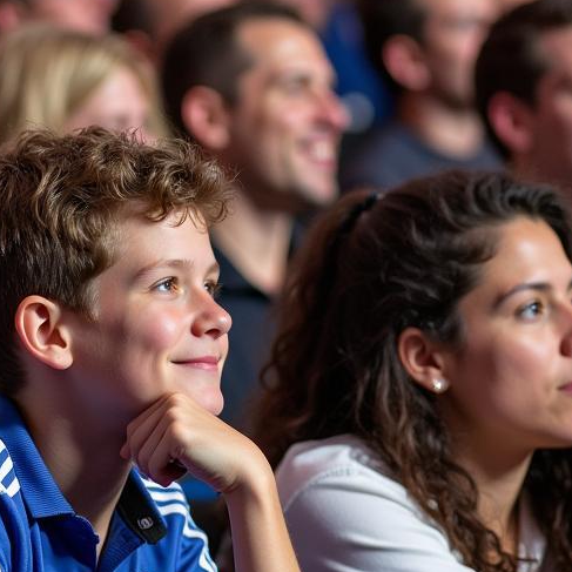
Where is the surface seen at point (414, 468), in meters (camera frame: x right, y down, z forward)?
(0.16, 0.22, 4.22)

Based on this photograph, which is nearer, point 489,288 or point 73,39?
point 489,288

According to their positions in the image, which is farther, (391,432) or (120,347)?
(391,432)

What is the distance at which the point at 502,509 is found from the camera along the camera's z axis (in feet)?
14.7

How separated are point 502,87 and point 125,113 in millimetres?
1055

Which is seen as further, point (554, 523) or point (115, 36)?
point (115, 36)

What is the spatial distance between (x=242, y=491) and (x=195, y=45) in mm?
4275

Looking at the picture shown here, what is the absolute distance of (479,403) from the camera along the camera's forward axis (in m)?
4.31

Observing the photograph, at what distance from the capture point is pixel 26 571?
3.17m

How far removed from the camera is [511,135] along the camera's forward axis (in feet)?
25.2

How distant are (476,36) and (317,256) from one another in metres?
5.00

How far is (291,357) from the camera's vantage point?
4616 millimetres

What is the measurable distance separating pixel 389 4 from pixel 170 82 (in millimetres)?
2252

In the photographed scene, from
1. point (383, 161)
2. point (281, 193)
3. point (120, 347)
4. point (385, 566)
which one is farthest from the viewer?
point (383, 161)

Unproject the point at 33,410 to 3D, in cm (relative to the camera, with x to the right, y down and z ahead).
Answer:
(-25, 12, 342)

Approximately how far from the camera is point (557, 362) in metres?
4.30

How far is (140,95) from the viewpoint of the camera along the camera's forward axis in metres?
7.15

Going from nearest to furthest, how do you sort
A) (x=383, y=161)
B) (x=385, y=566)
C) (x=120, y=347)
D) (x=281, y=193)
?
(x=120, y=347) → (x=385, y=566) → (x=281, y=193) → (x=383, y=161)

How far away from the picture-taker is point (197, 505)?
4.51 metres

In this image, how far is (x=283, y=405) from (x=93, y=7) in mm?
5336

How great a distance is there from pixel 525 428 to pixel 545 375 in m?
0.07

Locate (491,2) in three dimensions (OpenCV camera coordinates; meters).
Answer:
(0.58, -0.80, 9.81)

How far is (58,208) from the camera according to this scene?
3366mm
